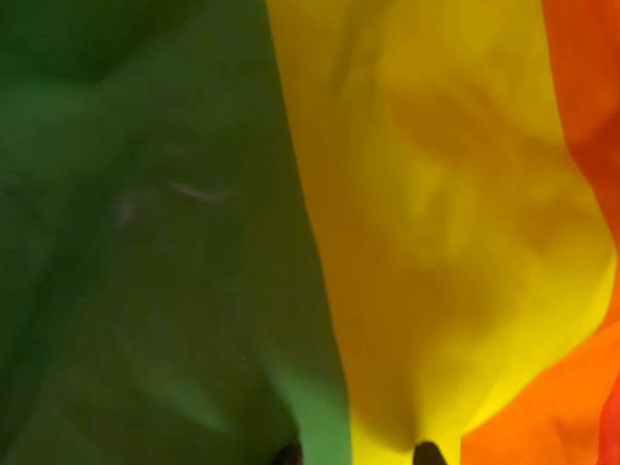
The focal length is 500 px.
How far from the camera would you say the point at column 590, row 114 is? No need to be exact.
Somewhere near 11 centimeters.
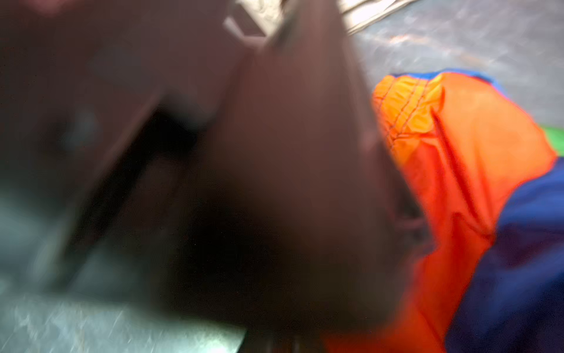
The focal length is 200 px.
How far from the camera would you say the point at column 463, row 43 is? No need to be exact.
Somewhere near 18 centimeters.
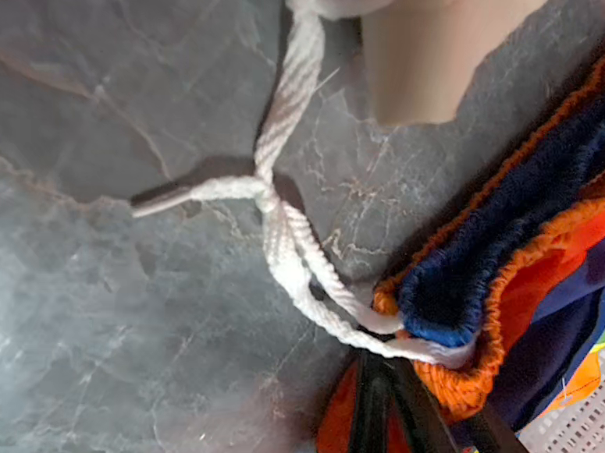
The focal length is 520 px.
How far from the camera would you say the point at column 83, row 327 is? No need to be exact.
Somewhere near 11 centimeters.
